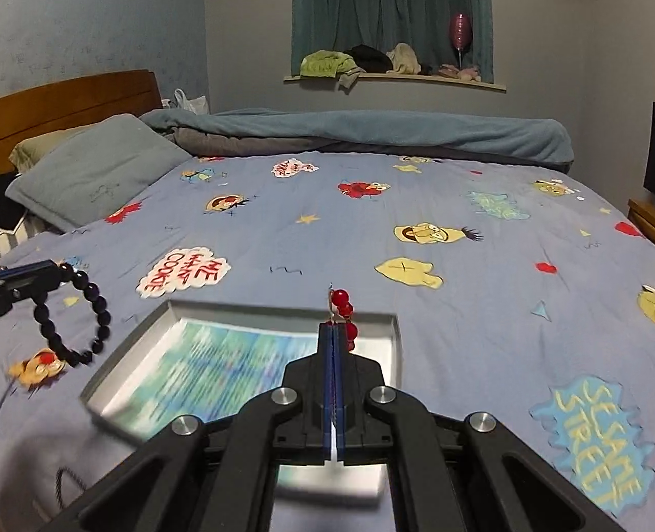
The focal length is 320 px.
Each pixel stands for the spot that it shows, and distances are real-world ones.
Can you measure the spot at (218,243) to the spot at (216,451)? -> Around 53.7cm.
Distance, the spot at (563,192) to the spot at (351,204)? -> Straight line: 62.7cm.
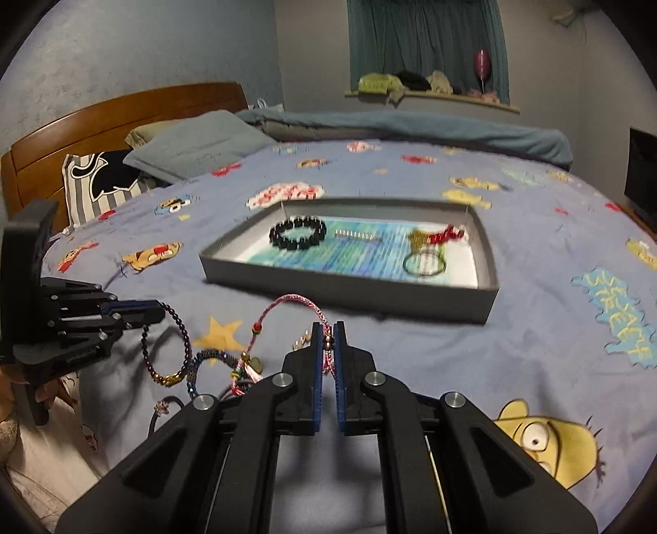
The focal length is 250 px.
Can you measure the spot at (228,372) to the spot at (481,193)? -> Around 52.2cm.
Distance, the spot at (131,409) to the spot at (323,156)? -> Straight line: 85.8cm.
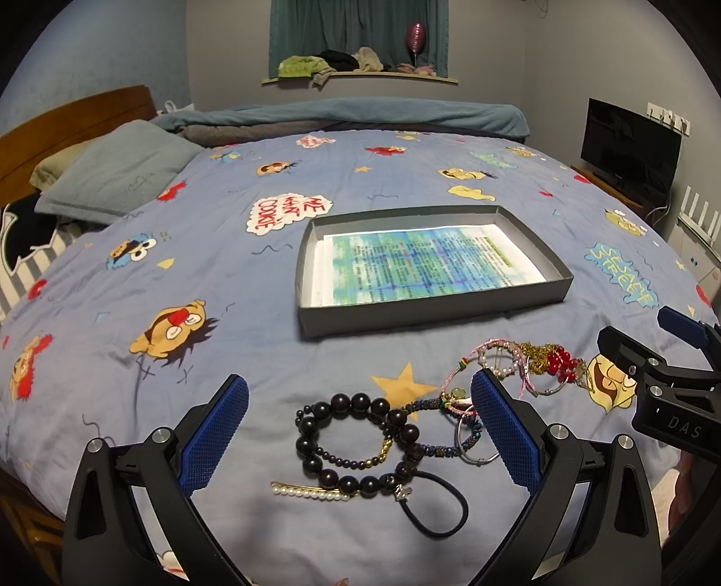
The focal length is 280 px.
Can you measure the spot at (322,69) to the spot at (351,327)? -> Around 227.8cm.
Distance, the spot at (213,298) to the spot at (253,292)? -> Straight line: 5.3cm.
